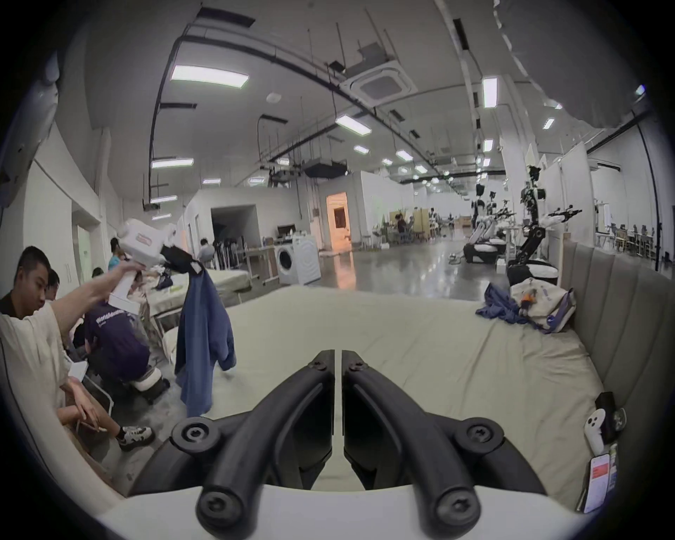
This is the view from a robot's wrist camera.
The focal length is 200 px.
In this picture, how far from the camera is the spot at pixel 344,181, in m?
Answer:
7.27 metres
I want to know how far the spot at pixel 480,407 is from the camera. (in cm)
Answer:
34 centimetres
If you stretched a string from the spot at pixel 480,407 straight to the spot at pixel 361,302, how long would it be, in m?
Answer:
0.89 metres
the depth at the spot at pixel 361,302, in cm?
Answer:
118 centimetres
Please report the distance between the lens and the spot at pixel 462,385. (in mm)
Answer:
433 millimetres
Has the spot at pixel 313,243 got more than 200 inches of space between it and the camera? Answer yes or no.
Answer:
No
